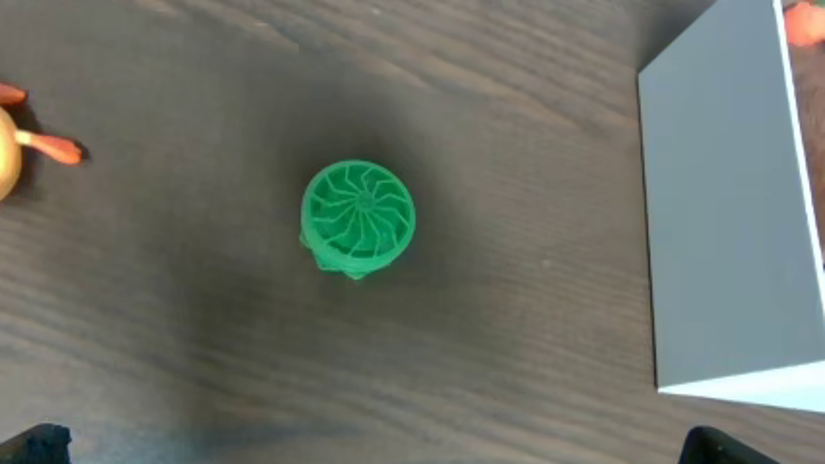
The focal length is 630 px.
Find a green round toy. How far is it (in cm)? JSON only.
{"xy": [358, 218], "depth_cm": 28.0}
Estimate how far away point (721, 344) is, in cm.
27.2
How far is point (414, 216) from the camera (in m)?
0.286
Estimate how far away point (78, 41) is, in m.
0.308
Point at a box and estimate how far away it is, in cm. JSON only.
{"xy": [738, 278], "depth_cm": 26.7}
